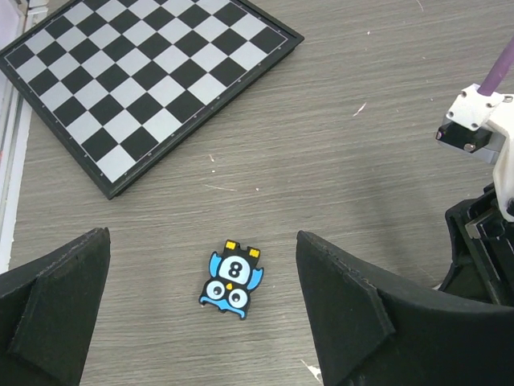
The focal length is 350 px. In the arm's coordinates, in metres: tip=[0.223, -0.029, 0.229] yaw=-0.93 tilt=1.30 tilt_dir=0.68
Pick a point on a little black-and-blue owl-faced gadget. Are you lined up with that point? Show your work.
Little black-and-blue owl-faced gadget: at (234, 279)
Spot straight below the gripper: (230, 300)
Error right in the picture ≈ 0.005 m
Error up in the picture ≈ 0.020 m
Picture right, in the arm's axes = (cos(yaw), sin(yaw)) = (cos(-0.93), sin(-0.93)) = (0.598, -0.802)
Picture up, in the arm's axes = (-sin(yaw), cos(yaw)) = (0.802, 0.598)
Move = error right * picture right + error up * picture up = 0.005 * (0.598, -0.802) + 0.020 * (0.802, 0.598) = (0.019, 0.008) m
Target = tip + move = (0.223, -0.029) + (0.019, 0.008) = (0.242, -0.021) m
Distance to move = sqrt(0.019^2 + 0.008^2) = 0.021 m
Lined up (within 0.02 m)? 0.021 >= 0.02, so no
